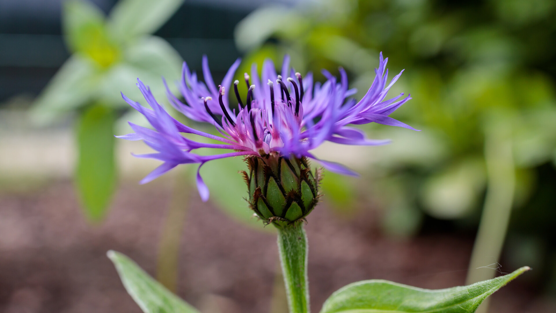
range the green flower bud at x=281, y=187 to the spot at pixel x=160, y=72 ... 8 cm.
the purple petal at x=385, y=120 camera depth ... 10 cm.
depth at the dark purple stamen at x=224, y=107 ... 11 cm.
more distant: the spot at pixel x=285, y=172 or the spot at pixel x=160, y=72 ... The spot at pixel x=160, y=72.
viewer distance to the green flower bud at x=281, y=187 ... 10 cm.
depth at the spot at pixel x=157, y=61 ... 17 cm.
